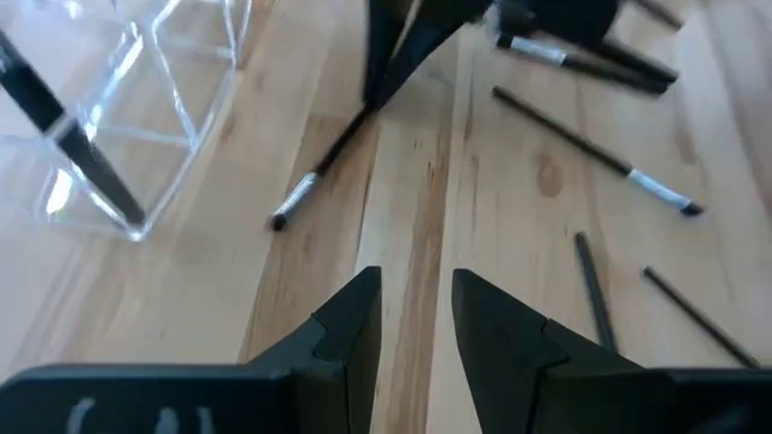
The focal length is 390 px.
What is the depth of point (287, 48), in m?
0.25
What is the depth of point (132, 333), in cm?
16.9
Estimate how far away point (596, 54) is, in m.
0.30
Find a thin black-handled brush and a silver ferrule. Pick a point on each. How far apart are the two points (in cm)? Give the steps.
Thin black-handled brush: pixel (615, 163), depth ~ 25.2 cm
Silver ferrule: pixel (647, 182), depth ~ 25.0 cm
Gap across the image ~ 2.3 cm
Depth gap = 25.2 - 25.0 = 0.2 cm
Straight-line distance = sqrt(gap across the image**2 + depth gap**2) = sqrt(2.3**2 + 0.2**2) = 2.3 cm
